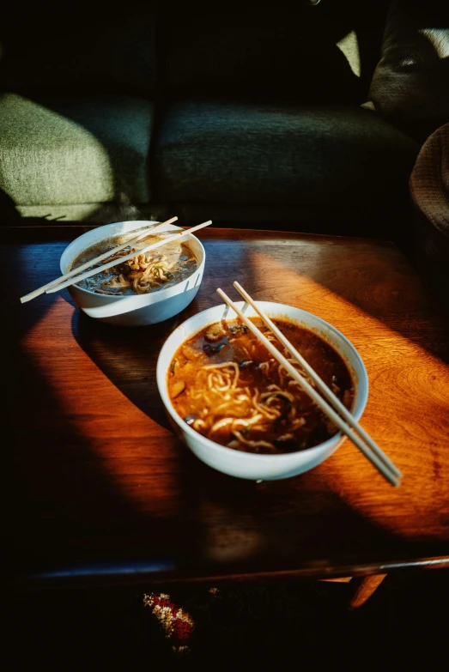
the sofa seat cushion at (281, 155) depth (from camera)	1.304 m
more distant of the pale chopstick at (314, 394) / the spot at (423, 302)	the spot at (423, 302)
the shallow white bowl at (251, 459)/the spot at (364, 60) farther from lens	the spot at (364, 60)
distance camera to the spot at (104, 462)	0.459 m
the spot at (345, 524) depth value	0.419 m
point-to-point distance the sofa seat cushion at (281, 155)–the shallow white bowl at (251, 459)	1.108 m
